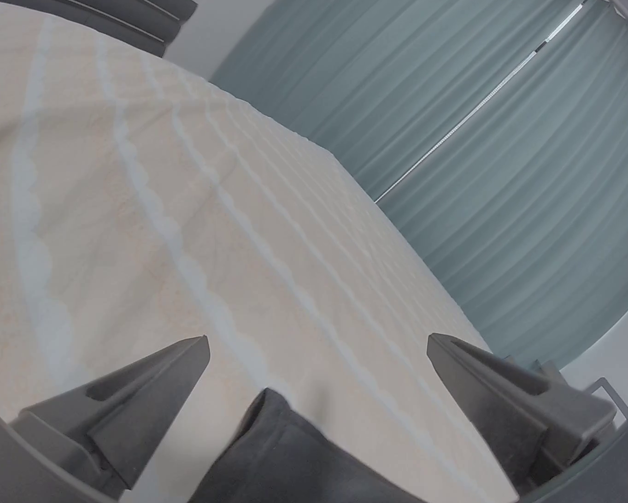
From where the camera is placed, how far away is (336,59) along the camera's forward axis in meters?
1.19

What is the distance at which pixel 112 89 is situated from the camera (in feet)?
0.49

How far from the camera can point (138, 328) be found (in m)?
0.09

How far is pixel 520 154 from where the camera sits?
946 mm

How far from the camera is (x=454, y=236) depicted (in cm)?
117.7

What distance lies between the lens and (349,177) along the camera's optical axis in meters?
0.97

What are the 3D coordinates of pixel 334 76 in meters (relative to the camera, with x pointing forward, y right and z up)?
(1.218, 0.126, 1.057)

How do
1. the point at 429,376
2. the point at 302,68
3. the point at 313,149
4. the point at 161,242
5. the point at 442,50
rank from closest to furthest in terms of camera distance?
the point at 161,242 < the point at 429,376 < the point at 313,149 < the point at 442,50 < the point at 302,68

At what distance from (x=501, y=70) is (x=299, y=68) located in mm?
1242

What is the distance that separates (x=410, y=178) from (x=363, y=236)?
917 mm

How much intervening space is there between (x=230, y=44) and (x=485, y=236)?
223.8 cm

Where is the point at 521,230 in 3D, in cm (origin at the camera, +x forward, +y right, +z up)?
(103.0, 112.2, 8.2)

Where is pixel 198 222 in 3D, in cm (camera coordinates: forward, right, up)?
(15.5, -8.0, 1.9)

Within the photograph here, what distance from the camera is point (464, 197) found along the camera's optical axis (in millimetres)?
1116

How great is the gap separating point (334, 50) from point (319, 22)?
0.28 meters

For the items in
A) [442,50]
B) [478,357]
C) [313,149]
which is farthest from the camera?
[442,50]

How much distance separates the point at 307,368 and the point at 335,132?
54.78 inches

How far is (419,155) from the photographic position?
1.15 m

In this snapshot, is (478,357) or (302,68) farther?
(302,68)

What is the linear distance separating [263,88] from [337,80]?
541mm

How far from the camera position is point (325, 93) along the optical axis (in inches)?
49.67

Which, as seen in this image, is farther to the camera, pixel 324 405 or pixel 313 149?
pixel 313 149

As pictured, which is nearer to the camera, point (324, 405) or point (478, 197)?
point (324, 405)
